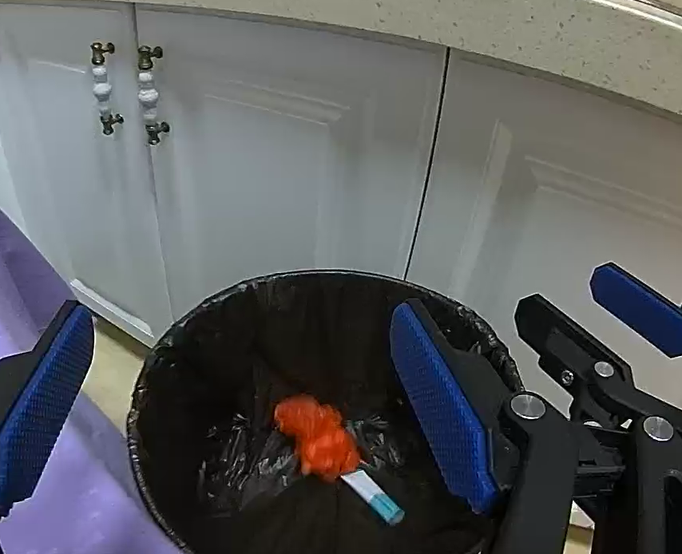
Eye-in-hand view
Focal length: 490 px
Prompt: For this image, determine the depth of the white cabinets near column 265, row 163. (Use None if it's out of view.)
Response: Approximately 19.8 inches

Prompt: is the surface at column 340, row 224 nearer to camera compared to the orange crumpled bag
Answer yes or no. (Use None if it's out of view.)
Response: No

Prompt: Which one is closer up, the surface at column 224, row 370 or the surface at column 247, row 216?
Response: The surface at column 224, row 370

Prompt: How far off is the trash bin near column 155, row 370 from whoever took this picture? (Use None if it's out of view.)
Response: Approximately 13.0 inches

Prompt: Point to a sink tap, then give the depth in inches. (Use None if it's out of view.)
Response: None

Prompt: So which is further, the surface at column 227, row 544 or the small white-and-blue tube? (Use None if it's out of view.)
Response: The small white-and-blue tube

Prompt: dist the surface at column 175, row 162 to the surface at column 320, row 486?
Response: Approximately 15.8 inches

